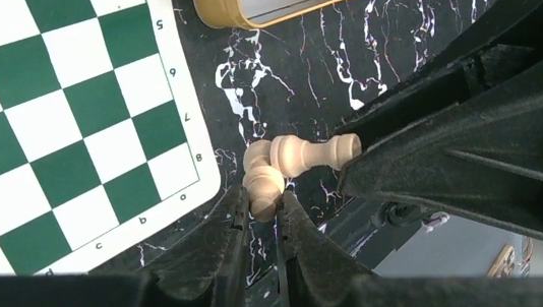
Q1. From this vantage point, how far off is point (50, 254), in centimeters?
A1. 30.6 cm

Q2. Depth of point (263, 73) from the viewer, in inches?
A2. 15.4 in

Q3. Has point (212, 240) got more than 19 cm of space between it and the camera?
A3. no

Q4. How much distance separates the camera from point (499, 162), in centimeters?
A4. 14.1 cm

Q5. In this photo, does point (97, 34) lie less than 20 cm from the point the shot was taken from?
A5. no

